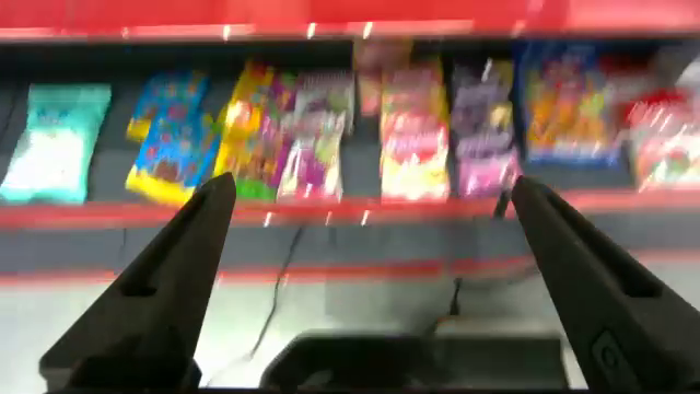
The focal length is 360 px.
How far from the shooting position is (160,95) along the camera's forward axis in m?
0.61

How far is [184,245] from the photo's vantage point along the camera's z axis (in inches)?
3.58

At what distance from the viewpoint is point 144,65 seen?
2.111 ft

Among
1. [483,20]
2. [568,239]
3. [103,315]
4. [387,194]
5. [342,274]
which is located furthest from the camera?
[342,274]

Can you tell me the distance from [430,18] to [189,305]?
21.3 centimetres

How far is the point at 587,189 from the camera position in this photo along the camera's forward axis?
0.61m

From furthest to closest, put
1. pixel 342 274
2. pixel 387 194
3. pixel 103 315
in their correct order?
pixel 342 274 → pixel 387 194 → pixel 103 315

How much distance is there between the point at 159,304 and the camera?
76 millimetres

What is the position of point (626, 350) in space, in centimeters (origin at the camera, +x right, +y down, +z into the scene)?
(5.8, 3.0, 7.5)

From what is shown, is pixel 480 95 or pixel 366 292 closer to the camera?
pixel 480 95

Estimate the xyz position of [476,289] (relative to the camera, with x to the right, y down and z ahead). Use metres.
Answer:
(0.355, 0.237, 1.011)

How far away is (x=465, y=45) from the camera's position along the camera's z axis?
0.66 m

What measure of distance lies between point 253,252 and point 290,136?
17.53 inches

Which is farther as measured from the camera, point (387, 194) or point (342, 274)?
point (342, 274)

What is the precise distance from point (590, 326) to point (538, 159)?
0.59 m

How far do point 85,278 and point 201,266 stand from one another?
987 mm

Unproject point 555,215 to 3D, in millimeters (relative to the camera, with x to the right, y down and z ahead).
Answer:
(60, 3, 104)

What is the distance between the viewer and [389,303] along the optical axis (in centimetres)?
99.2

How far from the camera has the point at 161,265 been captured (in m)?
0.09

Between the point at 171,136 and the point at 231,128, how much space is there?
0.10 meters

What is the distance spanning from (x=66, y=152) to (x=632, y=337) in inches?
28.26

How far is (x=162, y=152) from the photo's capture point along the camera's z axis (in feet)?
1.88

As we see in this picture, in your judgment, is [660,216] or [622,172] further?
[660,216]
